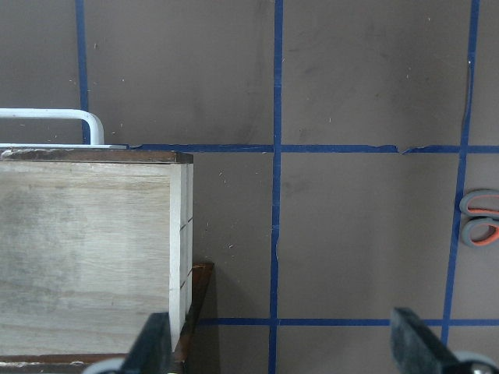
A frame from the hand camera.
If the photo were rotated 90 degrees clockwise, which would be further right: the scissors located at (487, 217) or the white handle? The white handle
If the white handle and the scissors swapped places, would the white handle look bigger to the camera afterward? No
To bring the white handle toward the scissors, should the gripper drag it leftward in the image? No
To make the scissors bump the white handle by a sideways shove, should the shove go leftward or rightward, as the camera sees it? Leftward
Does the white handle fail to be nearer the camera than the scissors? No
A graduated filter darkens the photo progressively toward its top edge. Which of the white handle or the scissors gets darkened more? The white handle
